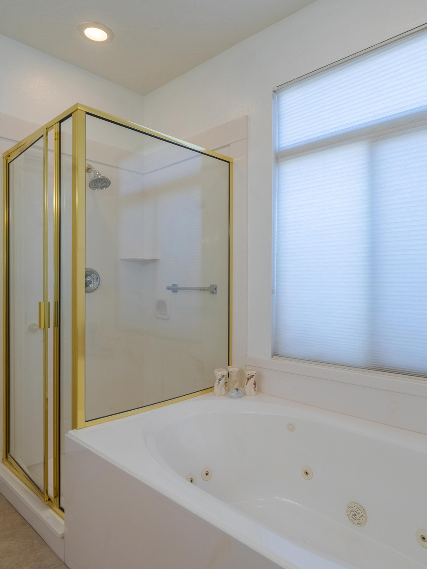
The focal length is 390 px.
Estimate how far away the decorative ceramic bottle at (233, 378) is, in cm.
219.9
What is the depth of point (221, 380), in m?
2.146
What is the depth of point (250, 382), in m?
2.145
